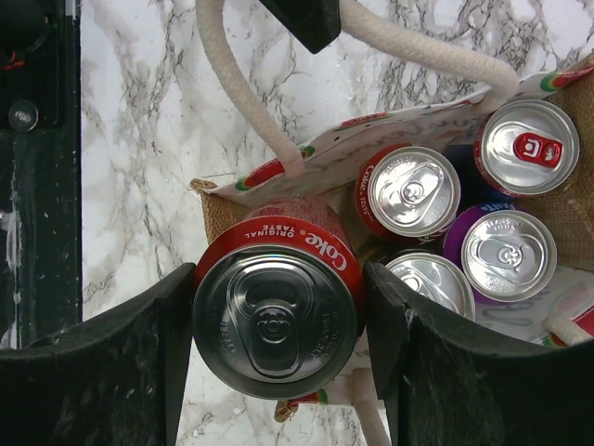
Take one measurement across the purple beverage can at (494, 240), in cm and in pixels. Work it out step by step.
Real size ≈ 6.1 cm
Edge pixels: (471, 207), (533, 294)
Size in pixels = √((533 − 471)² + (294 − 207)²) = 107 px
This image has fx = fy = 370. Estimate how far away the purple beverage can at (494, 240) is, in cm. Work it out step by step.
Depth = focal length × real size ÷ size in pixels = 370 × 6.1 ÷ 107 = 21.1 cm
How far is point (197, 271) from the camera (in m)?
0.127
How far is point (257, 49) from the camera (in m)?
0.342
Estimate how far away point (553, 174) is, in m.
0.192
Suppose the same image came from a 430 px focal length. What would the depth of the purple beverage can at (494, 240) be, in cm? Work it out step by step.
Depth = focal length × real size ÷ size in pixels = 430 × 6.1 ÷ 107 = 24.5 cm
